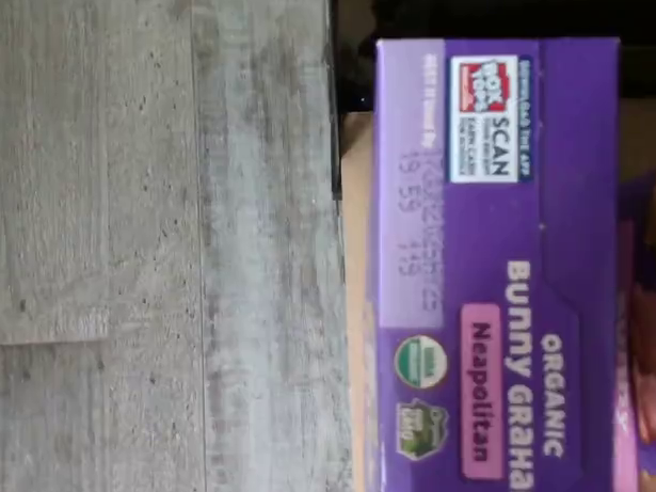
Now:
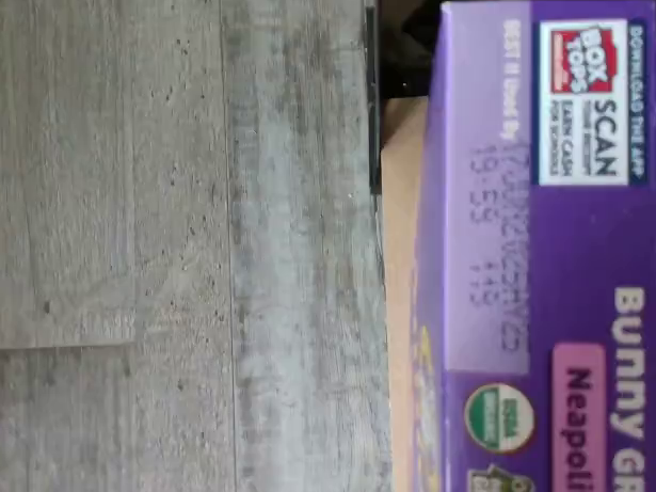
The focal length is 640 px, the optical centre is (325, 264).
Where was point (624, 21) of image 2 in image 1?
[515, 57]
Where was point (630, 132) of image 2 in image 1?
[520, 142]
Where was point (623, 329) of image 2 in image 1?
[514, 292]
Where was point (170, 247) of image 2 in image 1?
[142, 248]
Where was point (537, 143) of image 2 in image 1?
[449, 150]
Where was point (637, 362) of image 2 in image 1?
[525, 317]
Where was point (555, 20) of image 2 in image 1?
[463, 55]
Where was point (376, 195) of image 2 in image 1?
[337, 200]
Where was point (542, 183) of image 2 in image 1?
[453, 180]
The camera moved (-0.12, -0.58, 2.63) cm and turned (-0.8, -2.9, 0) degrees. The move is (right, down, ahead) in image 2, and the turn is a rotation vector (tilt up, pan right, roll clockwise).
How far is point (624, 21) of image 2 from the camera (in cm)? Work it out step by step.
In image 1: (515, 57)
Lens distortion: small
Without the rotation = (515, 57) rotated by (0.8, 2.9, 0) degrees = (552, 44)
Disparity in x = 552 - 624 = -72 px
Pixels from centre = 552 - 325 = 227 px
Depth = (focal length × move right - pixels from centre × move ahead) / disparity = (640 × (-0.12) - 227 × 2.63) / (-72) = (-76.8 - 597.01) / (-72) = -673.81 / (-72) = 9.4 cm
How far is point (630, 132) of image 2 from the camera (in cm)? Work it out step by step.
In image 1: (520, 142)
Lens distortion: small
Without the rotation = (520, 142) rotated by (0.8, 2.9, 0) degrees = (557, 131)
Disparity in x = 557 - 630 = -73 px
Pixels from centre = 557 - 325 = 232 px
Depth = (focal length × move right - pixels from centre × move ahead) / disparity = (640 × (-0.12) - 232 × 2.63) / (-73) = (-76.8 - 610.16) / (-73) = -686.96 / (-73) = 9.4 cm
